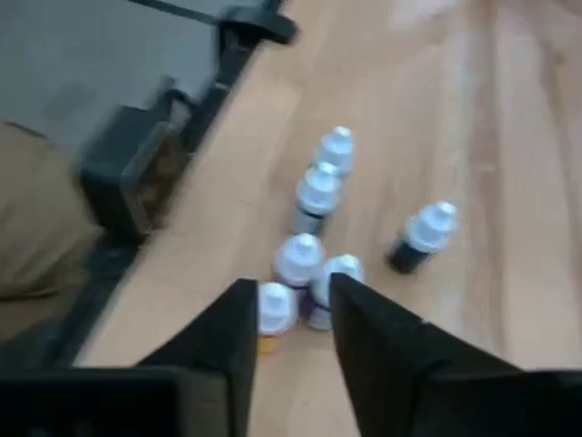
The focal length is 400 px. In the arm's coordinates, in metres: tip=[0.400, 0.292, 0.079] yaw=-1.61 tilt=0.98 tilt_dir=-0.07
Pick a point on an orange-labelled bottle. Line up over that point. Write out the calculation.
Orange-labelled bottle: at (277, 302)
Going straight down, the gripper lands at: (271, 367)
Error right in the picture ≈ -0.001 m
Error up in the picture ≈ 0.011 m
Picture right, in the arm's axes = (cos(yaw), sin(yaw)) = (cos(-1.61), sin(-1.61)) = (-0.039, -0.999)
Picture up, in the arm's axes = (-sin(yaw), cos(yaw)) = (0.999, -0.039)
Move = error right * picture right + error up * picture up = -0.001 * (-0.039, -0.999) + 0.011 * (0.999, -0.039) = (0.011, 0.001) m
Target = tip + move = (0.400, 0.292) + (0.011, 0.001) = (0.411, 0.293) m
Length of the move = sqrt(0.011^2 + 0.001^2) = 0.011 m
Lined up before the move (within 0.02 m)? 0.011 < 0.02, so yes
